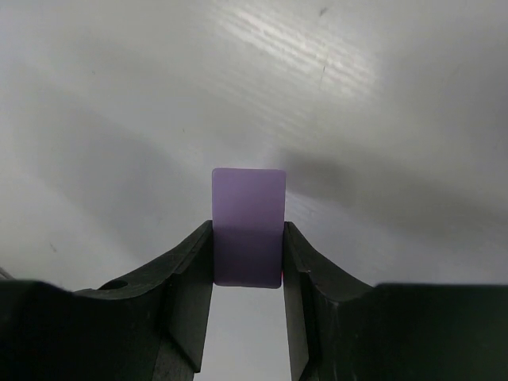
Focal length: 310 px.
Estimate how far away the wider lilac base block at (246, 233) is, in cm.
13.0
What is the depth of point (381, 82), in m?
0.15
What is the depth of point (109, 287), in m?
0.07
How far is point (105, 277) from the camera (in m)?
0.28
